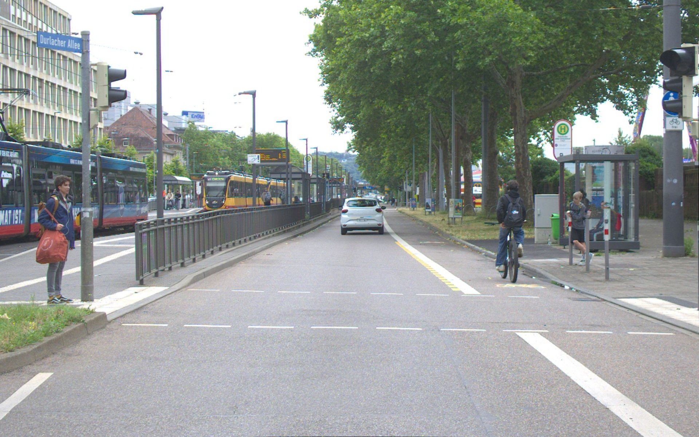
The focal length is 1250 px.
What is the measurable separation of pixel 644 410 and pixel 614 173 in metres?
26.6

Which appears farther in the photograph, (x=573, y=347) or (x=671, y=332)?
(x=671, y=332)

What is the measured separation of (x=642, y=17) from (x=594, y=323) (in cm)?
3355

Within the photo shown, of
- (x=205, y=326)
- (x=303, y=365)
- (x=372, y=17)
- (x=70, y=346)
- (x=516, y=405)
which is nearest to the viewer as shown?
(x=516, y=405)

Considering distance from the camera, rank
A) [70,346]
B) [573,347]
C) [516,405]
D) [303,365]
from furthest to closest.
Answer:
1. [573,347]
2. [70,346]
3. [303,365]
4. [516,405]

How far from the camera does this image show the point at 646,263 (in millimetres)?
26657

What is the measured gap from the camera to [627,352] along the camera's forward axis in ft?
39.5

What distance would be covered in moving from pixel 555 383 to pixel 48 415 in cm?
402

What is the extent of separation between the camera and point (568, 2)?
4491 centimetres

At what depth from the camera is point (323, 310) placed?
628 inches

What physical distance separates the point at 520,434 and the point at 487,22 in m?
34.6

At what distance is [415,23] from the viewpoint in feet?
140

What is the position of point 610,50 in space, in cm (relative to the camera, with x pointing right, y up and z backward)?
(1107, 682, -5246)

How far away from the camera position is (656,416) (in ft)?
28.3

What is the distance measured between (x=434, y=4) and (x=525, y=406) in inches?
1462

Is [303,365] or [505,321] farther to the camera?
[505,321]

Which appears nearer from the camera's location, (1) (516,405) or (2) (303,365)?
(1) (516,405)

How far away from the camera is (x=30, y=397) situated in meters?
9.12

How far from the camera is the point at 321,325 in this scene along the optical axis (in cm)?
1416

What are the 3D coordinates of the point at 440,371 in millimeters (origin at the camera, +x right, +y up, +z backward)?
(788, -1328, -10562)

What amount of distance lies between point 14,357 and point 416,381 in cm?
332

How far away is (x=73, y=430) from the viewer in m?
7.98

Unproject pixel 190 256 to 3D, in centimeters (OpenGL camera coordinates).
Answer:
(-288, -78, -2303)
